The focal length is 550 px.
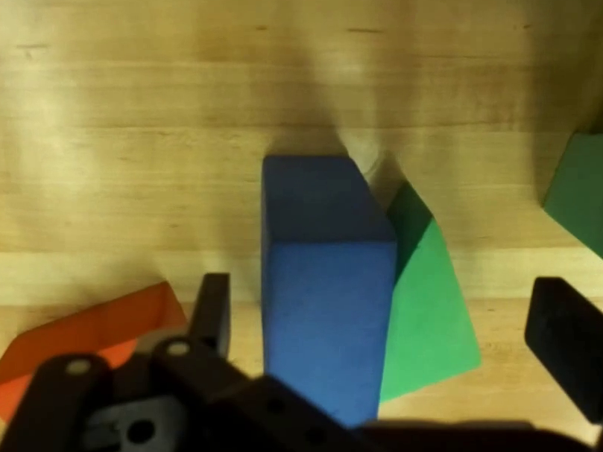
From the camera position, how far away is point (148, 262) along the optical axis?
23.2cm

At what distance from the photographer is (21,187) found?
0.213m

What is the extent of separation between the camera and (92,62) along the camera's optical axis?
0.196 meters

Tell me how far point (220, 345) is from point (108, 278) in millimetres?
126

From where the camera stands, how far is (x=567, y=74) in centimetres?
21.6

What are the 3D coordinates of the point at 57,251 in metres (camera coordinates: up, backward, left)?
(-0.011, -0.226, 0.103)

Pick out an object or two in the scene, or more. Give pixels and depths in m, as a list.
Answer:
- blue block [328, 315]: 0.162 m
- red block [94, 338]: 0.212 m
- green triangular block [428, 315]: 0.211 m

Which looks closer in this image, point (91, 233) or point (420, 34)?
point (420, 34)

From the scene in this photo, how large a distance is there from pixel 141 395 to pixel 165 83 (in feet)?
0.426

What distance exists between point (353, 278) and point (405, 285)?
5.3cm

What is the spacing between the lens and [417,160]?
0.738 ft

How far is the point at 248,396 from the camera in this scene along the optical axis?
0.090 m

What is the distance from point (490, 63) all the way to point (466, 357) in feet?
0.379

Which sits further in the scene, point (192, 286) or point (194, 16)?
point (192, 286)

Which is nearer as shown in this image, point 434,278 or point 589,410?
point 589,410

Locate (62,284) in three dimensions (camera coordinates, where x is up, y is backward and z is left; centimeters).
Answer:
(-2.6, -23.3, 10.4)

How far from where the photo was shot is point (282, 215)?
16.7 centimetres

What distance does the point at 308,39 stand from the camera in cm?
20.1
